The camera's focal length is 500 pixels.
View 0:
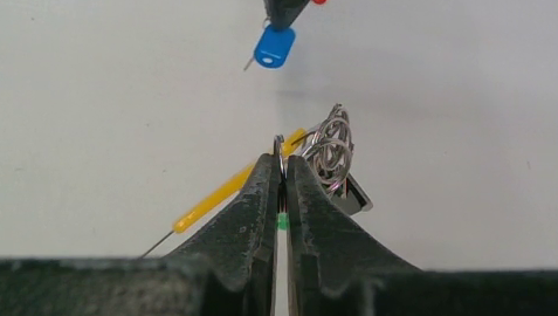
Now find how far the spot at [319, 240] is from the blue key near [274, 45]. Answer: 26.3 centimetres
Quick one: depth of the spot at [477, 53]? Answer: 57.3 centimetres
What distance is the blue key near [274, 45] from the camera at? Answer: 33.4 centimetres
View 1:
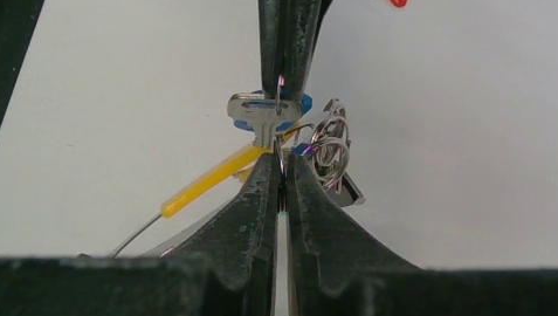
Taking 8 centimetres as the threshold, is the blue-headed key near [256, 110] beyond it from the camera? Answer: Yep
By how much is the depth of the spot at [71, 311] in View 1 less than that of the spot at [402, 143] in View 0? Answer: 44.3 centimetres
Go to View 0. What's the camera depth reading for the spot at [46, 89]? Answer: 35.7 centimetres
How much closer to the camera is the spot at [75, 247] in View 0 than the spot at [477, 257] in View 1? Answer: 10.1 centimetres
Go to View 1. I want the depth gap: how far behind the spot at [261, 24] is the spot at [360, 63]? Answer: 28.6 centimetres
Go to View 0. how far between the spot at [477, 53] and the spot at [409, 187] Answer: 22.0 centimetres
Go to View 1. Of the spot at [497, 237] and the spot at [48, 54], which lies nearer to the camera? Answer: The spot at [48, 54]
